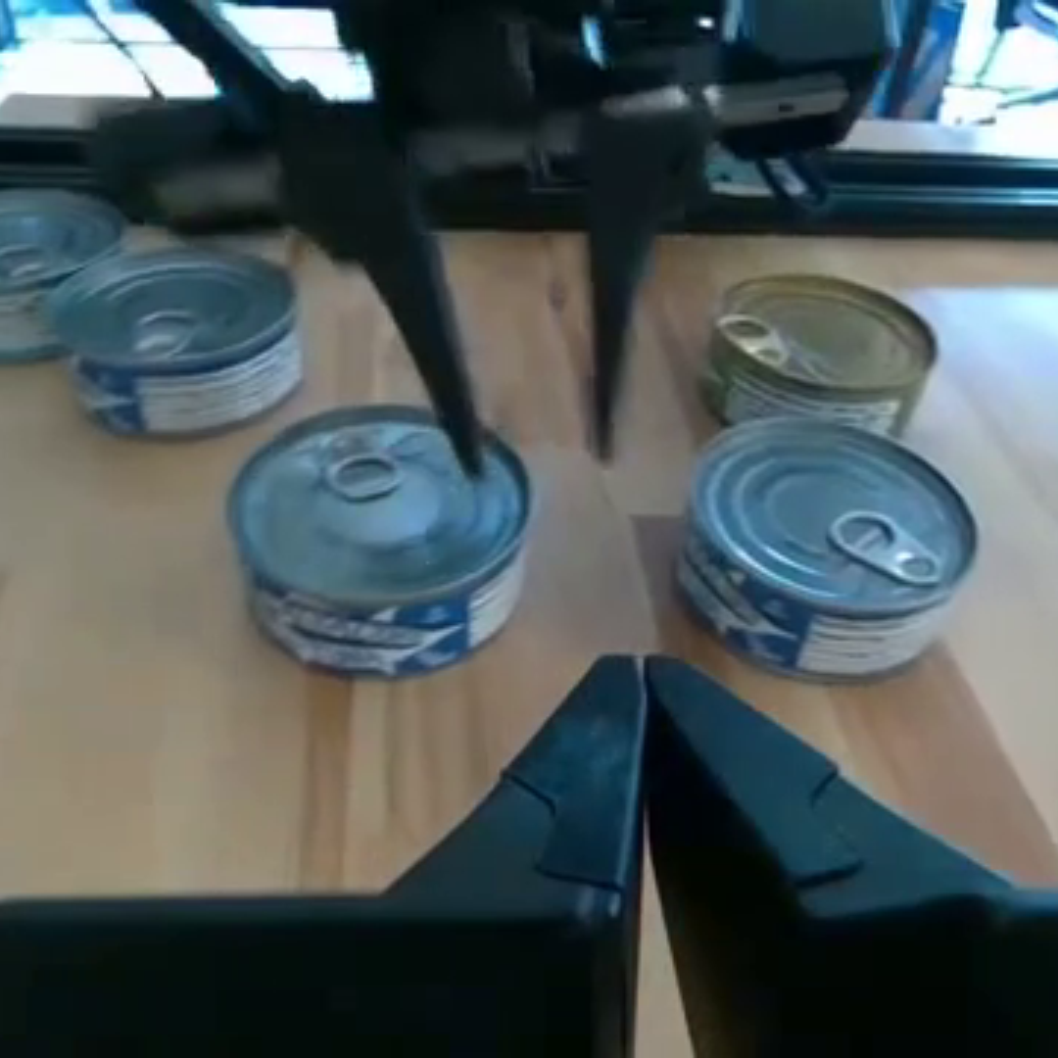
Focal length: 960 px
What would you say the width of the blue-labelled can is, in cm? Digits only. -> 7.7
